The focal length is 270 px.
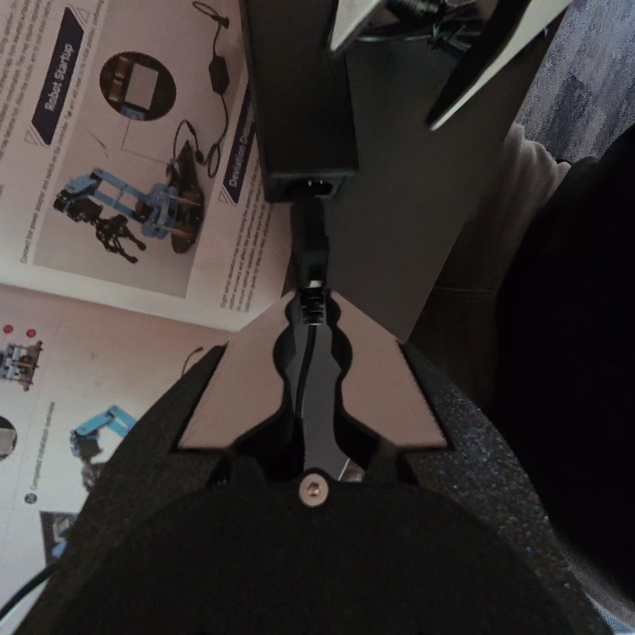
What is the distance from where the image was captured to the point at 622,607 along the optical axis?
0.18 m

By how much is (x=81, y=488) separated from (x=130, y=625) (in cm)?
13.9

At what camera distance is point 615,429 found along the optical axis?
181 mm

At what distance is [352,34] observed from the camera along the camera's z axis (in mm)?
98

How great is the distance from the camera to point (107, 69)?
135 millimetres

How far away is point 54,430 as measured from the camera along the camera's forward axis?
5.10 inches

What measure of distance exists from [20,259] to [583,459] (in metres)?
0.37

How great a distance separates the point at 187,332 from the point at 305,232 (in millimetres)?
81

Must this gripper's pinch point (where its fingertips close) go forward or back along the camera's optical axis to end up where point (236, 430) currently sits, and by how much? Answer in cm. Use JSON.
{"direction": "back", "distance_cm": 8.6}

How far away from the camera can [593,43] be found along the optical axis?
3.601ft

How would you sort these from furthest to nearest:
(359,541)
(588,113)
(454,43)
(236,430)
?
1. (588,113)
2. (454,43)
3. (236,430)
4. (359,541)

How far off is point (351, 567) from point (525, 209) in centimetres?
39.6

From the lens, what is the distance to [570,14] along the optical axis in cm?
107.1

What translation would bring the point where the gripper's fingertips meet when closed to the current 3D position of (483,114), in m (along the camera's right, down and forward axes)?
(0.111, -0.122, 0.026)

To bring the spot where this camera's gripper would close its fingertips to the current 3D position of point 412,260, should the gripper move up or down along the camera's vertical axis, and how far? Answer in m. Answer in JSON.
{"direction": "up", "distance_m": 0.022}

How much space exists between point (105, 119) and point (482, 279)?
13.70 inches

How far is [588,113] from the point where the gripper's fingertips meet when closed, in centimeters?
168.6

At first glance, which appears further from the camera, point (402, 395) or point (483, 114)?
point (483, 114)

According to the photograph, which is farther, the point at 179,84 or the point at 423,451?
the point at 179,84

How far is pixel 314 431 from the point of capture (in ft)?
0.52

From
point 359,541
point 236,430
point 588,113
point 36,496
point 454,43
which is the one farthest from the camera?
point 588,113

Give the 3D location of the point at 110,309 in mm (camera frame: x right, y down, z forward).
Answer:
(-105, -4, 135)

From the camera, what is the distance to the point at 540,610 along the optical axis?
0.04 m

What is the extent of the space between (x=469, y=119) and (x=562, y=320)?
18.0 cm

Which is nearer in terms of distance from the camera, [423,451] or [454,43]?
[423,451]

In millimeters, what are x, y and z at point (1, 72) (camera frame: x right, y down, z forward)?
(-149, -115, 126)

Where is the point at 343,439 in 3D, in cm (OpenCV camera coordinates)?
(0.7, 3.5, 7.6)
